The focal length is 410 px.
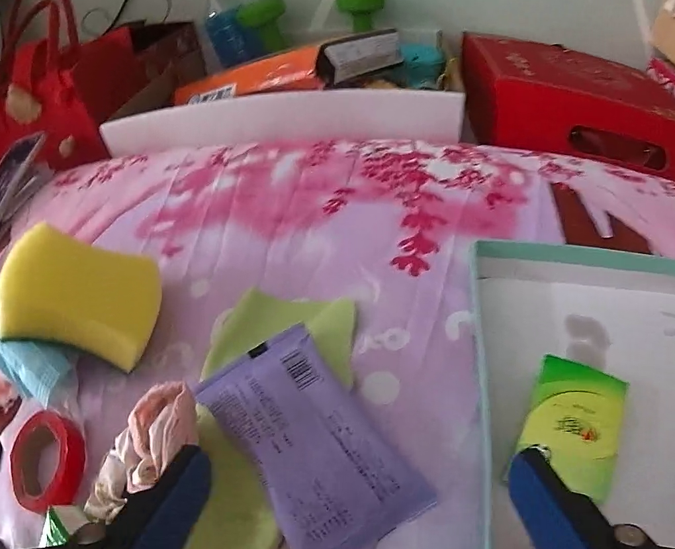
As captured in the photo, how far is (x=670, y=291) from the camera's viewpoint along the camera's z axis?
8.42 inches

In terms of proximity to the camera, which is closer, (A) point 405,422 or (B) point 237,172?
(A) point 405,422

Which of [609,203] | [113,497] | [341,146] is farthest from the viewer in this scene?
[341,146]

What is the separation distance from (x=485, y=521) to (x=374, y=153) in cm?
29.8

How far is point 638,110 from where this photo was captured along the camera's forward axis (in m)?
0.36

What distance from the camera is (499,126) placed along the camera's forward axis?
40.1 cm

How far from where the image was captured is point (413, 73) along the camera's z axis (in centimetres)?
51.0

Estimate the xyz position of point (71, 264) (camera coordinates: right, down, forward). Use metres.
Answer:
(-0.150, -0.011, 0.196)

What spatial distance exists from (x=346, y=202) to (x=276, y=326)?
0.12 m

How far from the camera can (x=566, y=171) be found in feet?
1.04

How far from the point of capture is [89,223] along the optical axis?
32.2cm

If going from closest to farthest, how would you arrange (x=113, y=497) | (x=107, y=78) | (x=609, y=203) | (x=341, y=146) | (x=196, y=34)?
1. (x=113, y=497)
2. (x=609, y=203)
3. (x=341, y=146)
4. (x=107, y=78)
5. (x=196, y=34)

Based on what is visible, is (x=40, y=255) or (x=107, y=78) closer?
(x=40, y=255)

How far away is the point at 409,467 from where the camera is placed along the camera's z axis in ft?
0.51

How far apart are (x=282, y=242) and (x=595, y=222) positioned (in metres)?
0.24

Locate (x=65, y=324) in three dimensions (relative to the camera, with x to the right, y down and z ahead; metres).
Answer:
(-0.142, 0.020, 0.177)

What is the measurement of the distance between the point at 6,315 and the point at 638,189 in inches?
18.80

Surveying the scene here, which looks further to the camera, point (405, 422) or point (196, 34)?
point (196, 34)

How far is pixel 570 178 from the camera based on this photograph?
31.0cm

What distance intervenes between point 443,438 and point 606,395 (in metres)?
0.08

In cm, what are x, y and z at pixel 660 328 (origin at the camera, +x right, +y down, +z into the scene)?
(20.5, 2.6, 19.8)

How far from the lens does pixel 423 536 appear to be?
14.2 cm

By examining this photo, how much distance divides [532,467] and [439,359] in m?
0.12
